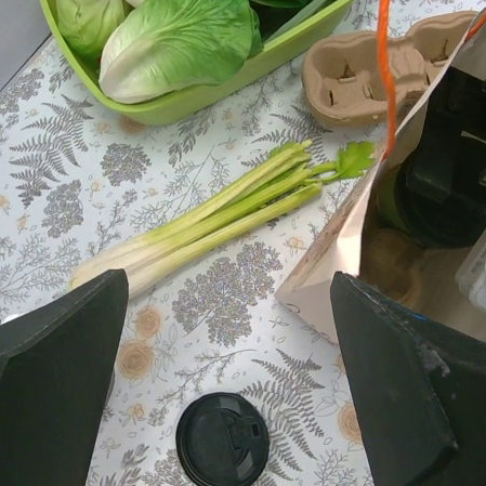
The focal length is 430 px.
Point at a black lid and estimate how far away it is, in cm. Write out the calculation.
Location: (223, 442)
Edge pixels: (176, 439), (268, 439)
Size in pixels = 268 − 176 = 92 px
Physical size ≈ 8.9 cm
Distance = focal length × physical size / size in pixels = 430 × 8.9 / 92 = 41.6 cm
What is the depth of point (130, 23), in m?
0.413
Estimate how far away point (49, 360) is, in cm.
8.8
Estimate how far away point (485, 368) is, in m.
0.066
